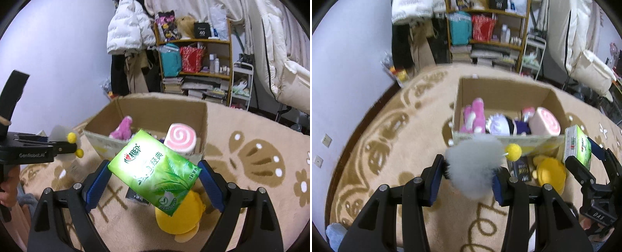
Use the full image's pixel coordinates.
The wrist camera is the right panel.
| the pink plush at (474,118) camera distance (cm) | 25 |
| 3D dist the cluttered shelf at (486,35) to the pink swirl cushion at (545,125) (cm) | 100 |
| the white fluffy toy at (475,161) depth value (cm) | 8 |
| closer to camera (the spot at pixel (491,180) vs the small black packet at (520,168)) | spot at pixel (491,180) |
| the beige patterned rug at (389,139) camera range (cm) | 29 |
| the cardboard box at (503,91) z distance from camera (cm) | 27 |
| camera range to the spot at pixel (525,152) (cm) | 23 |
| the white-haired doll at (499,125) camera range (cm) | 25 |
